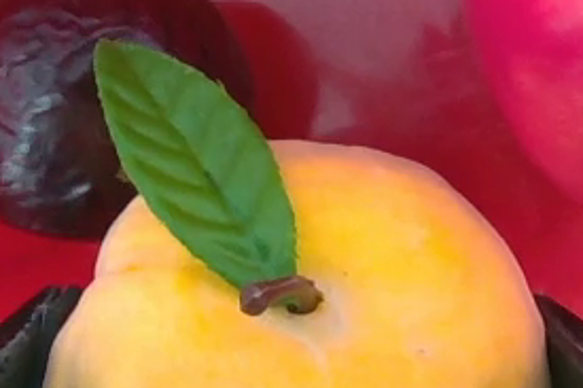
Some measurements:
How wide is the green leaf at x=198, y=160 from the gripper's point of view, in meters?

0.016 meters or so.

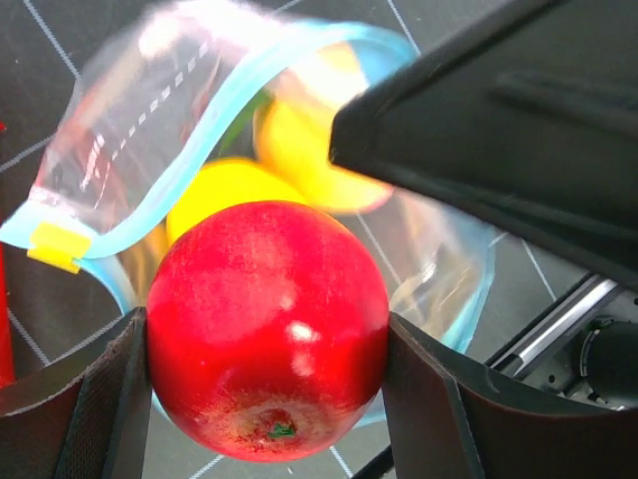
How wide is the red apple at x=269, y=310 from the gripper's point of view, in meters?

0.067 meters or so.

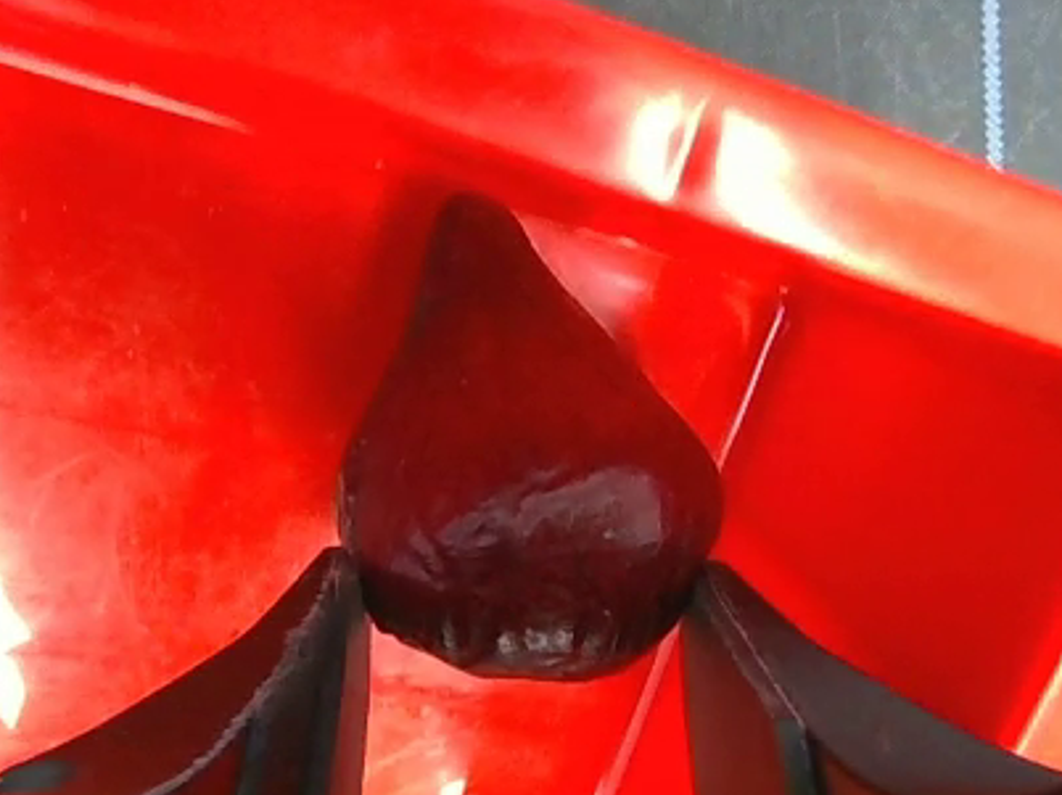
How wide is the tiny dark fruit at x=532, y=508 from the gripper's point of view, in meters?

0.047 meters or so.

